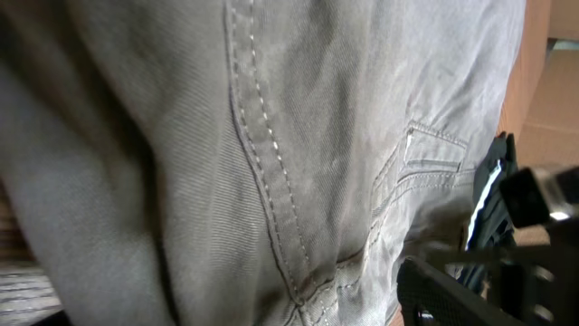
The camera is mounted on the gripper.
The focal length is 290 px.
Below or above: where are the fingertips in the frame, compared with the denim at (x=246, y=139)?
below
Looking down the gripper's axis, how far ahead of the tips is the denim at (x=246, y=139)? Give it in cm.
2.6 cm
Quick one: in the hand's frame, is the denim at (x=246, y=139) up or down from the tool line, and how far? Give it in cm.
3.4 cm up
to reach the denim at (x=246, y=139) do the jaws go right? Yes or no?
no
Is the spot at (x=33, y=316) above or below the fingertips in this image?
below
